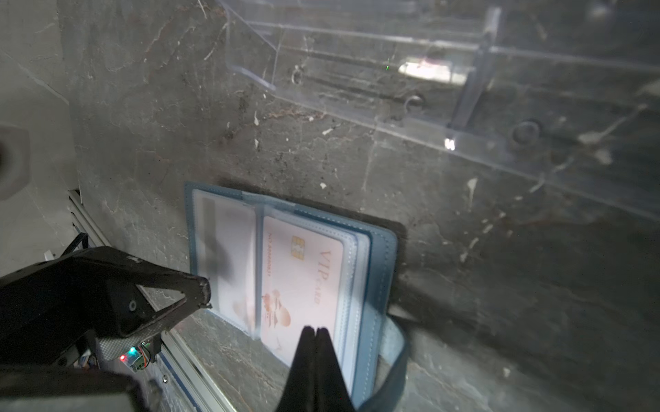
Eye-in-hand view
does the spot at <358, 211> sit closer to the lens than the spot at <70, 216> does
yes

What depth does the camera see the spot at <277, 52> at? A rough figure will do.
The spot at <277, 52> sits about 13 cm away.

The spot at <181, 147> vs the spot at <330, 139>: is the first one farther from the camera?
yes

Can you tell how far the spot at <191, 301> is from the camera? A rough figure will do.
Around 15 cm.

